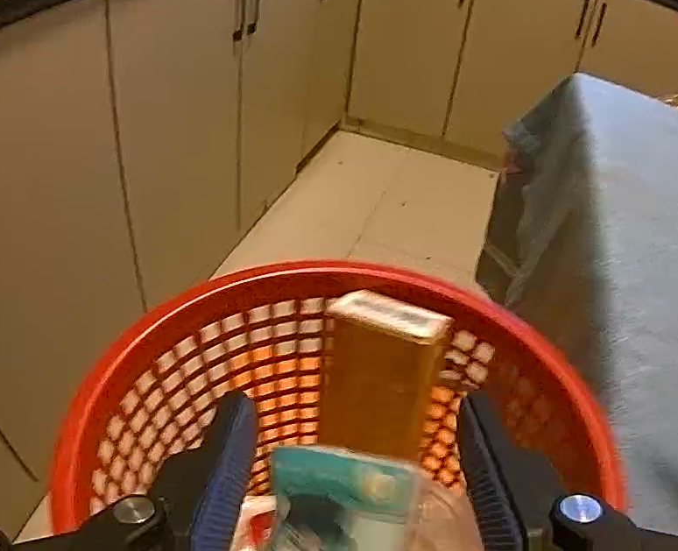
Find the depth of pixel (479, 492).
9.6 cm.
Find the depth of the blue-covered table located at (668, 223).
33.2 cm.
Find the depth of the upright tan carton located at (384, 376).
23.1 cm.
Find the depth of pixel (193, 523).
7.8 cm.
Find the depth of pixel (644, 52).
135.3 cm.
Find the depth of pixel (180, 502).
8.3 cm.
